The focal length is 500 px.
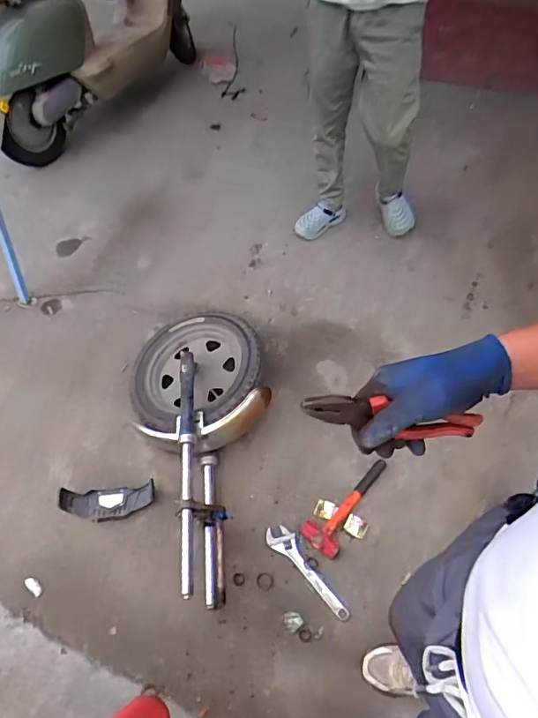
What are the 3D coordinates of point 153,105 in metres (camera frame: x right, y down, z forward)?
(-0.451, -0.985, 1.928)

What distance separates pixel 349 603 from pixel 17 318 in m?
1.308

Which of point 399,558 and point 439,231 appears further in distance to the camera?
point 439,231

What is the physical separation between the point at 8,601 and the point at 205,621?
0.474 m

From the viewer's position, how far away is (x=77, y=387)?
153.1 centimetres

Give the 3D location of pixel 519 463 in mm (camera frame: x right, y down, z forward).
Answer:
(640, 267, 1270)

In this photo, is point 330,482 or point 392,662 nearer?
point 392,662

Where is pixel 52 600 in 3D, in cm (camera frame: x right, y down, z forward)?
(-51.7, 57.6, 118.4)

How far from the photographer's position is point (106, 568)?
1.228 metres

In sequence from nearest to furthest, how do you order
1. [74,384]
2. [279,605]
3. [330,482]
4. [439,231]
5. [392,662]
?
[392,662] < [279,605] < [330,482] < [74,384] < [439,231]

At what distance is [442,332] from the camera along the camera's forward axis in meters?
1.580

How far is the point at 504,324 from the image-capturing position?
1.561 metres

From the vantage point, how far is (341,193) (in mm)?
1643

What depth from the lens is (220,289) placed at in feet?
5.644

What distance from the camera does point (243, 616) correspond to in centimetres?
116.9

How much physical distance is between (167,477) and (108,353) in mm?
488

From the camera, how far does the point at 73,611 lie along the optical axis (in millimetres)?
1170

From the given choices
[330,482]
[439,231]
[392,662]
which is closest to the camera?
[392,662]

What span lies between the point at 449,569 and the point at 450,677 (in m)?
0.136

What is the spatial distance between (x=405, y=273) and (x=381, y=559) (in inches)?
34.48

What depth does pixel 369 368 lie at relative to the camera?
1.580 metres

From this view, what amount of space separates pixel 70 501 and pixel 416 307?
1.163m

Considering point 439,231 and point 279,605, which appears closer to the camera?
point 279,605
